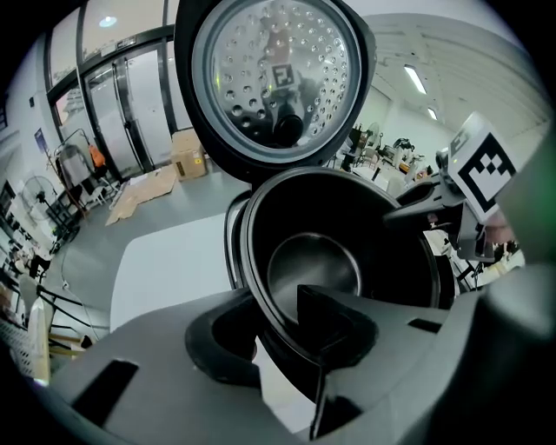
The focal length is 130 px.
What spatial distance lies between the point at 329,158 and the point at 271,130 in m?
0.128

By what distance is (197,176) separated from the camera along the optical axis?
1.932 metres

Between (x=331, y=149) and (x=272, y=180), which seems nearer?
(x=272, y=180)

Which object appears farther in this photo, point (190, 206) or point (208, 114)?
point (190, 206)

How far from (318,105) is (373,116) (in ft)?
17.745

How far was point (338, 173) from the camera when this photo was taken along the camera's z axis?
0.524 ft

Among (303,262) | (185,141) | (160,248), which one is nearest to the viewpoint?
(303,262)

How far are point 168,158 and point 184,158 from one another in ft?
3.369

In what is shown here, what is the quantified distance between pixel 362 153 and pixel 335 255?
4353 millimetres

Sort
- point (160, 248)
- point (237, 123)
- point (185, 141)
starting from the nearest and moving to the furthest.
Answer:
point (237, 123) < point (160, 248) < point (185, 141)

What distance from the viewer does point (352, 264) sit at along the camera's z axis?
188 millimetres

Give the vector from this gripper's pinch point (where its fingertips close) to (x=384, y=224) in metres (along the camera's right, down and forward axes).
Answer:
(0.148, -0.050, 0.054)

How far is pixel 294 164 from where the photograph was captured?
197 mm

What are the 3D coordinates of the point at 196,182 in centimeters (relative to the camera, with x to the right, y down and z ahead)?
(-132.6, -64.9, 187.6)

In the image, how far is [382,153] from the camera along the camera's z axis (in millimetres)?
4002

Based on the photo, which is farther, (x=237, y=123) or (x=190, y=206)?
(x=190, y=206)

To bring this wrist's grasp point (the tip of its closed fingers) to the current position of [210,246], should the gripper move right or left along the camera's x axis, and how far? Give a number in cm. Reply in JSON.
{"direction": "left", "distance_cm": 19.8}

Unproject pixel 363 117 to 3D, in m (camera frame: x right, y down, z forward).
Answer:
(2.624, -3.241, 3.006)

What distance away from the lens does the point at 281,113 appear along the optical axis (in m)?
0.137

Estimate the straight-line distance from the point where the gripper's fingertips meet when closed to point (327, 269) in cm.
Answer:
9.7

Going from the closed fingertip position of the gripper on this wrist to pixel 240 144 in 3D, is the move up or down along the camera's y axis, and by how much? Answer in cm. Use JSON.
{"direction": "up", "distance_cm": 14.5}

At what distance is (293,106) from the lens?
136 mm

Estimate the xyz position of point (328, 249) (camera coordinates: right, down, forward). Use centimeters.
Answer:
(7.8, 4.4, 19.6)

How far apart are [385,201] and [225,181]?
2.131m

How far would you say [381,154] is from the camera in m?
4.032

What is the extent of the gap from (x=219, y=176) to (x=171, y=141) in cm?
139.3

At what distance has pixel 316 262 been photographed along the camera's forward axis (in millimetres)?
184
